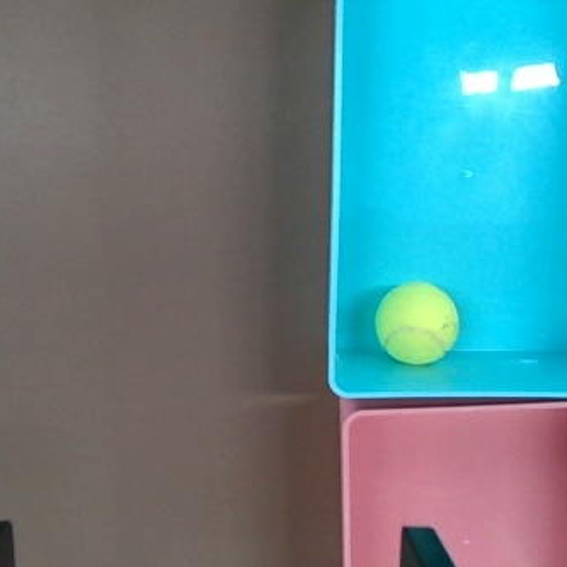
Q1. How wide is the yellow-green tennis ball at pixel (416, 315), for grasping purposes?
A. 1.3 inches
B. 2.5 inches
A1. B. 2.5 inches

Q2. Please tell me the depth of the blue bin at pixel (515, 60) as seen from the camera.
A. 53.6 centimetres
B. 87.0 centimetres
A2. A. 53.6 centimetres

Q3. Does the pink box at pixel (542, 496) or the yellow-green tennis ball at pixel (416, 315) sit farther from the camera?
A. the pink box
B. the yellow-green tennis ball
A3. A. the pink box

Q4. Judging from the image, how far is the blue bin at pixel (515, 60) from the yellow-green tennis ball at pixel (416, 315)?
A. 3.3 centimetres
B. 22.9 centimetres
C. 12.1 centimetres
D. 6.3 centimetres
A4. B. 22.9 centimetres

